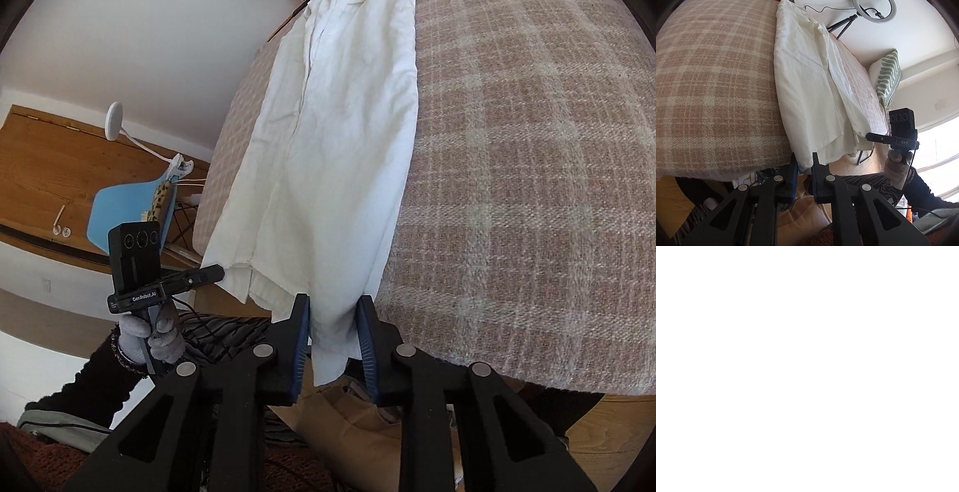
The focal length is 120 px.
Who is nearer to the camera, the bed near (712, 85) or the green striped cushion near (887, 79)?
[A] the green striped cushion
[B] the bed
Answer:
B
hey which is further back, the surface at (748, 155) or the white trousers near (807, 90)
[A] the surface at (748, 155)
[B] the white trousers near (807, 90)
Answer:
B
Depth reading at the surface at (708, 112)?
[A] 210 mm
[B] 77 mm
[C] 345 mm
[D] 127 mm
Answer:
B
